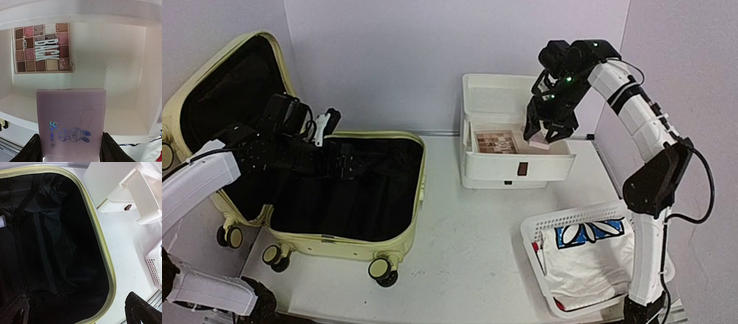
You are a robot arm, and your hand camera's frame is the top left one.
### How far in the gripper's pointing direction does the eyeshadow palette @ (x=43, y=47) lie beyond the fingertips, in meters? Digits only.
0.114

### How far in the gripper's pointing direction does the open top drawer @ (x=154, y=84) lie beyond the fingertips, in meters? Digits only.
0.040

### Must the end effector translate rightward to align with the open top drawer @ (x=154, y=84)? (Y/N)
Y.

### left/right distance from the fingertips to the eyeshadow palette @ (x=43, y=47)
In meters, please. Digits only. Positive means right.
-0.042

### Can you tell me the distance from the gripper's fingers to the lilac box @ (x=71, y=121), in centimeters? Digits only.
2.5

